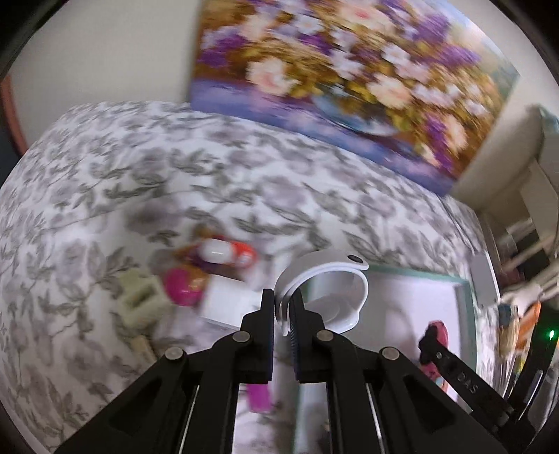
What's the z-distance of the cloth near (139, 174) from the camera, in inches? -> Around 9.9 inches.
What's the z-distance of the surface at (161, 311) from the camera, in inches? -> Around 6.8 inches.
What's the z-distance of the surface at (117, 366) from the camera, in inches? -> Around 5.6 inches.
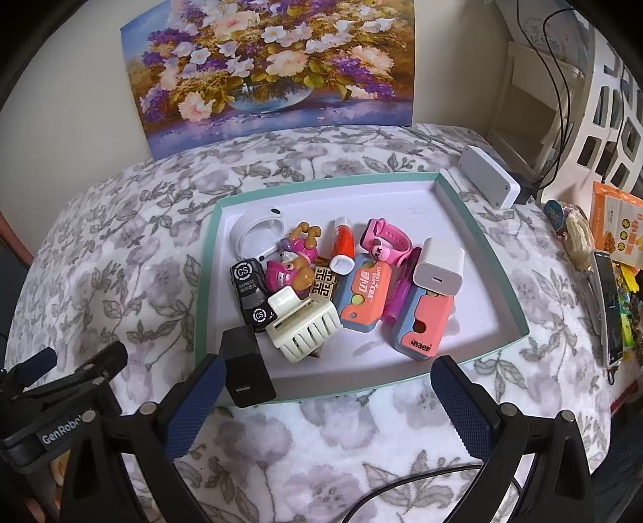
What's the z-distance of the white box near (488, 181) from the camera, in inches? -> Around 11.3 inches.
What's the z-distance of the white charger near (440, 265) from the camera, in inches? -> Around 7.2 inches.
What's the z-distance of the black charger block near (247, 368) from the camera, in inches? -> Around 5.7 inches.
